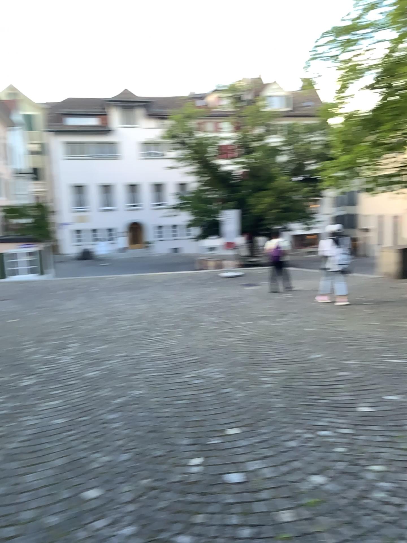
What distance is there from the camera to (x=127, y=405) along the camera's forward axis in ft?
12.2

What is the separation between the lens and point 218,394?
3871 mm

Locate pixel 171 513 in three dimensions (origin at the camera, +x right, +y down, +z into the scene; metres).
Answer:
(-0.15, 1.20, 2.20)

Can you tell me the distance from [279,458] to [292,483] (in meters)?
0.28

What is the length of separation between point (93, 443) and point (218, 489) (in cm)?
104

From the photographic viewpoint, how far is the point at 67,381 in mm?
4465

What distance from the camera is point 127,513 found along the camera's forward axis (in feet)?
7.28

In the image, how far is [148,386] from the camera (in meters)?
4.20

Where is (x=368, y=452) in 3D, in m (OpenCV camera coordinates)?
(0.99, 1.11, 2.71)

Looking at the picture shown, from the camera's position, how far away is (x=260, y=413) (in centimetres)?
339

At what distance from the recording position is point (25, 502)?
2361mm

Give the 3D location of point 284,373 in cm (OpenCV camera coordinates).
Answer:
(79, 104, 438)

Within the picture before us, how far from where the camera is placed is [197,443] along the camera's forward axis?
294 centimetres

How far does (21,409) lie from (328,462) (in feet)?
8.22

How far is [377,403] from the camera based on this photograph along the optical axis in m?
3.49
